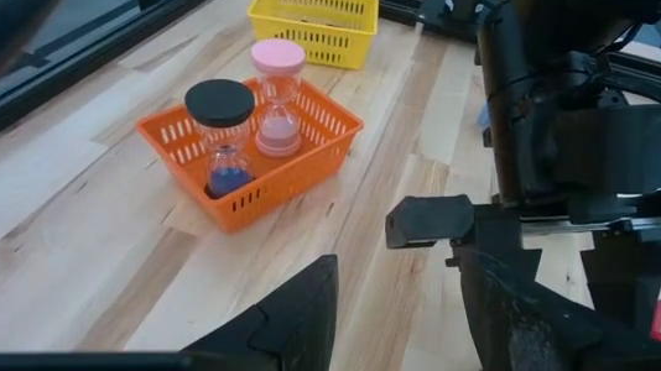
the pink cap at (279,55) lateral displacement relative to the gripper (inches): left 3.3
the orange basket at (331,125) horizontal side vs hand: left
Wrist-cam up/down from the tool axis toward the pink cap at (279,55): up
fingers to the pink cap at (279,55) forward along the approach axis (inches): 9.9
